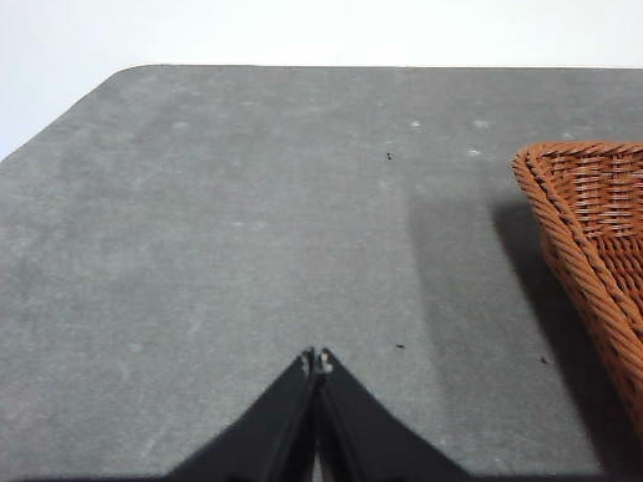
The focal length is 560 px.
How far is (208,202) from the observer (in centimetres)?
43.0

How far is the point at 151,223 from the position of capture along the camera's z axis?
0.403 metres

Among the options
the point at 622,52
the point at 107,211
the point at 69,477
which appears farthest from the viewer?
the point at 622,52

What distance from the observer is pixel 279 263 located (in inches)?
14.28

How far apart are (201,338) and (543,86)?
20.62 inches

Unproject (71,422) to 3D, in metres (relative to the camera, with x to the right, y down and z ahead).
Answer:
(-0.114, 0.083, 0.256)

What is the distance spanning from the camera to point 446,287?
1.119ft

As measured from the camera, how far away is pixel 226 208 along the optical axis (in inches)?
16.62

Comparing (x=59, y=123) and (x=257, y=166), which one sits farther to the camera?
(x=59, y=123)

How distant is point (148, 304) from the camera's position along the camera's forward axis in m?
0.326

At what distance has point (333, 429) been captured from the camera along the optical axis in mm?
97

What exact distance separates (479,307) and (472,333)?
0.93 inches

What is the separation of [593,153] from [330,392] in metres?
0.320

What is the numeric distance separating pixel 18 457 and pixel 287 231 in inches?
8.37

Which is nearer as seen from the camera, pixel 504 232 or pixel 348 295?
pixel 348 295

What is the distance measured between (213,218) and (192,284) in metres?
0.079

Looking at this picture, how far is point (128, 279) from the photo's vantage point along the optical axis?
0.347 m

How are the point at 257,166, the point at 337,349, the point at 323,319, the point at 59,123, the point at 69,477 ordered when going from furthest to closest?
the point at 59,123 > the point at 257,166 > the point at 323,319 > the point at 337,349 > the point at 69,477

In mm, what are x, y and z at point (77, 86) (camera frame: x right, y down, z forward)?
(-315, -200, 738)

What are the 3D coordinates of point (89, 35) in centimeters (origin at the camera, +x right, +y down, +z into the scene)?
(-28.8, -25.5, 70.8)

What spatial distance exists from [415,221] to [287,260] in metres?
0.103

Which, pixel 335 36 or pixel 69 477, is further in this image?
pixel 335 36

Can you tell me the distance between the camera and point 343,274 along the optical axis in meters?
0.352
